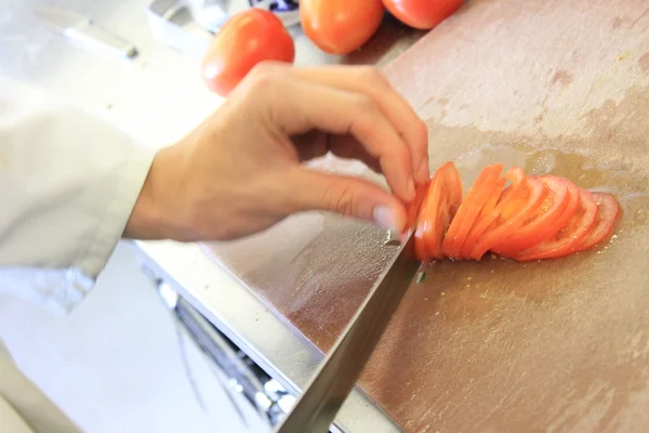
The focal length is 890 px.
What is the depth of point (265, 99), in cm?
42.6
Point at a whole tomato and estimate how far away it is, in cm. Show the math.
Pixel: (244, 48)
Edges: (202, 77), (281, 23)
Apparent span = sqrt((281 - 202)**2 + (77 - 23)**2) = 96 px
Real span ~ 5.9 cm
Distance = focal length * real span / apparent span = 890 * 5.9 / 96 = 54.7 cm
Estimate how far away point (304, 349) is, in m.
0.450
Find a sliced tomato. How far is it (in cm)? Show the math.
Pixel: (437, 211)
Edges: (423, 260), (451, 162)
Apparent span = sqrt((451 - 423)**2 + (260 - 162)**2) = 102 px
Real span ~ 5.1 cm
Distance = focal length * real span / apparent span = 890 * 5.1 / 102 = 44.5 cm
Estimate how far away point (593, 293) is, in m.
0.418
